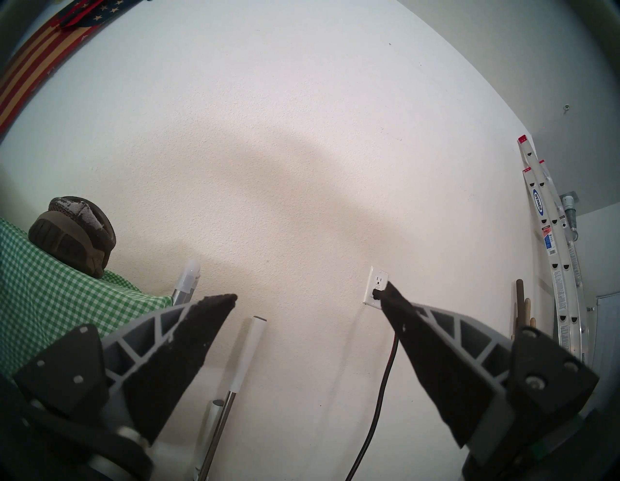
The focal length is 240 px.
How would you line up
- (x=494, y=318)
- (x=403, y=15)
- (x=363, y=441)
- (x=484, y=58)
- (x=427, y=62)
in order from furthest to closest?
1. (x=484, y=58)
2. (x=403, y=15)
3. (x=427, y=62)
4. (x=494, y=318)
5. (x=363, y=441)

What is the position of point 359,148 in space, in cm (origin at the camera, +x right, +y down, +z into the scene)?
(17.9, -30.0, 78.9)

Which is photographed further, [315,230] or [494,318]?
[494,318]

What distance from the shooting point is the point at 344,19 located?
974mm

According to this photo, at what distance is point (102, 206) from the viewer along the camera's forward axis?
45.1cm

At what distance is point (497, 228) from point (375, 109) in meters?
0.85

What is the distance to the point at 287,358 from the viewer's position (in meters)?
0.54

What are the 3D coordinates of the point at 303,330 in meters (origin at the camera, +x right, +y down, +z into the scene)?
(-0.007, 0.233, 0.573)

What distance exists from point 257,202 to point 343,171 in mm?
303

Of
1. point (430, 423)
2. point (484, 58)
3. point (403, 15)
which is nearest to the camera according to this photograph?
point (430, 423)

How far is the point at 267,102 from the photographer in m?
0.68

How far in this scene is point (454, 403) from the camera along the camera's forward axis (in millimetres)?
59

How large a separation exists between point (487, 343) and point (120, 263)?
1.915 ft

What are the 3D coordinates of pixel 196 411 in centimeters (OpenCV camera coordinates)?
(-23.0, 36.8, 43.4)

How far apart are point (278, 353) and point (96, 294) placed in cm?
44.5

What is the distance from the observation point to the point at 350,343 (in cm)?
61.4

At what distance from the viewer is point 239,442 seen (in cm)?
44.9

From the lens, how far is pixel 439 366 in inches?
2.65

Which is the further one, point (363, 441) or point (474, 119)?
point (474, 119)

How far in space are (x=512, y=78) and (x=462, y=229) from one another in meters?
1.69

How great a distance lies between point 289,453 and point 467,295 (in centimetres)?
81.9

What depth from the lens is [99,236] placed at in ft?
0.67

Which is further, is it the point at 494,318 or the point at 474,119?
the point at 474,119
